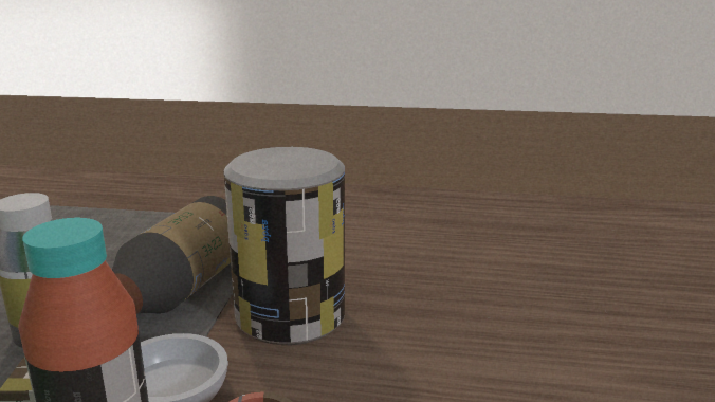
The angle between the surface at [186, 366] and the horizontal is 0 deg.
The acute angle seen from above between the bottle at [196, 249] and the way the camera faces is 20 deg.
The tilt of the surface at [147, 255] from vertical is 54 deg.
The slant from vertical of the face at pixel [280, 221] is 0 deg.
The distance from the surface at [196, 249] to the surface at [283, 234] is 9.2 centimeters.
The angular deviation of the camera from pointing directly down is 69 deg.
